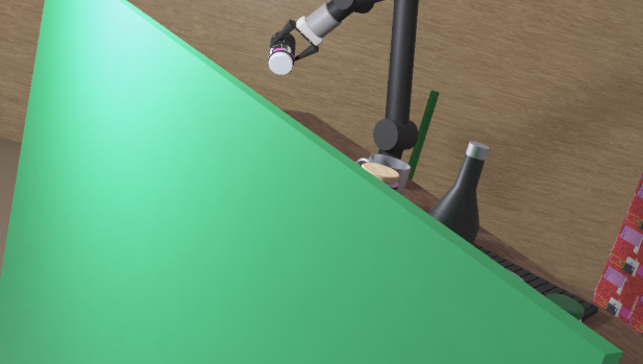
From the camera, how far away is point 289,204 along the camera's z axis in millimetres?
844

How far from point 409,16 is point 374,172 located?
0.500 m

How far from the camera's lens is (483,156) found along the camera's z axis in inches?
40.96

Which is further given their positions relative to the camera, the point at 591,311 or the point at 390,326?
the point at 591,311

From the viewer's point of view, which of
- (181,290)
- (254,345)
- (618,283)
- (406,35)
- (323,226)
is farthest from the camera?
(618,283)

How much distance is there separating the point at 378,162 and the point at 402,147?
0.639 feet

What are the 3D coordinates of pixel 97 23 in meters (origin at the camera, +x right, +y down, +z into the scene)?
(-0.433, -0.307, 1.477)

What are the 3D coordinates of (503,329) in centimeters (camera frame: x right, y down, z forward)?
(13.9, 11.2, 57.0)

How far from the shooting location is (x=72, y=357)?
1.486m

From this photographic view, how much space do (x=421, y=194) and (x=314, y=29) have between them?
53.1 cm

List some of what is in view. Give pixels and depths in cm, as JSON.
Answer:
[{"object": "jar", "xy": [281, 54], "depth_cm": 200.0}]

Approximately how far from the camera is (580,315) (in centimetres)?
107.6

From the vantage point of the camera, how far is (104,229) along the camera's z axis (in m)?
1.369

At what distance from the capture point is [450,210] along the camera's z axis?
3.455ft

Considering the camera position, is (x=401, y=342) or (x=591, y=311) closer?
(x=401, y=342)

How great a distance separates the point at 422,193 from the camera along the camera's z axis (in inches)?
72.02

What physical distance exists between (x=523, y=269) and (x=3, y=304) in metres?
1.349

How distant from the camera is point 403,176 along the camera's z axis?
1.559 meters
